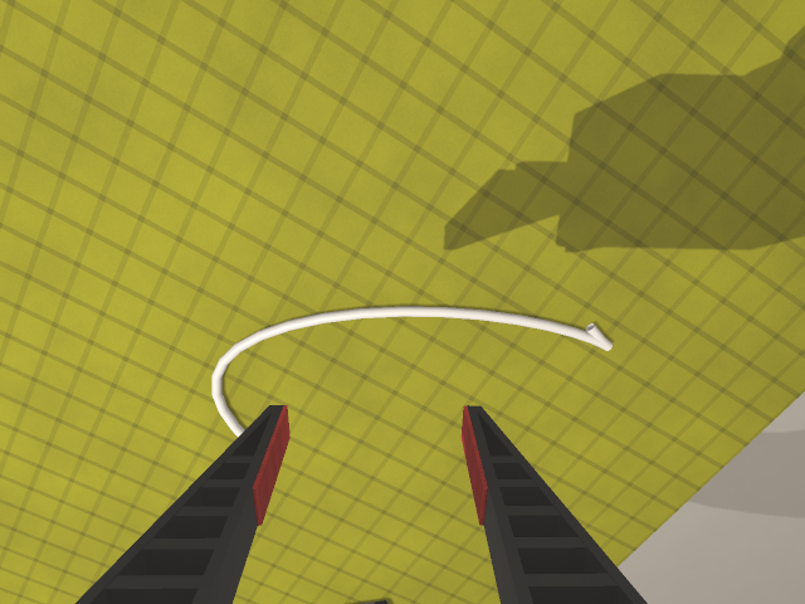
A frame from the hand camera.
Operator: fingertips—the spot at pixel (620, 61) distance in cm? Digits only.
Robot: 17.7
Operator: does the gripper need to shift right to line up with the spot at pixel (38, 383)
Return a boolean.
Robot: False
Operator: Quick one: lateral offset from the jaws to the spot at pixel (674, 118) in cm? Digits only. Use signs: + is right.
Robot: +12.6
Operator: In the wrist-mounted camera's picture, how far above or below the tool's aim does the spot at pixel (674, 118) appear in cm? Digits only. Count down as positive.
Robot: -7.4
Operator: How far is the spot at pixel (38, 383) in front of your fingers, counting only the direction they point in cm? Digits only.
Robot: 11.4
